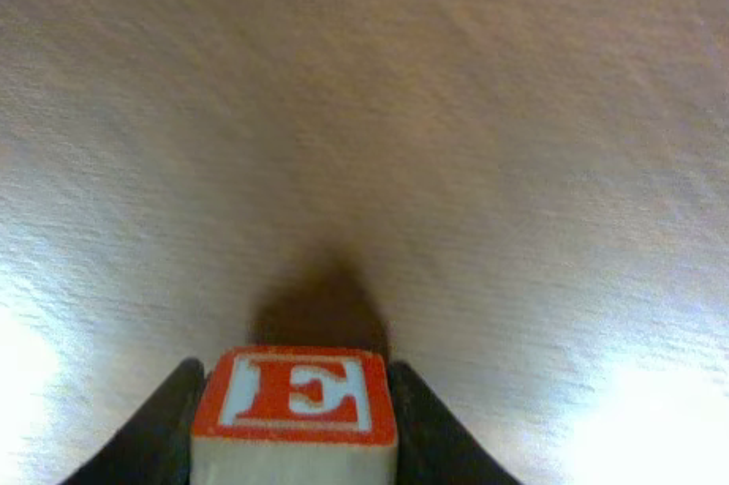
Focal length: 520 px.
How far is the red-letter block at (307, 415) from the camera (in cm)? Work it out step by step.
Real span: about 2.9 cm
Edge pixels: (196, 415), (392, 415)
Span in the image = 392 - 196 = 196 px
Depth = focal length * real span / span in the image = 520 * 2.9 / 196 = 7.7 cm
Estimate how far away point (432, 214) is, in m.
0.09
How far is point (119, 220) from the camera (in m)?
0.10
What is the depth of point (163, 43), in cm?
9.4
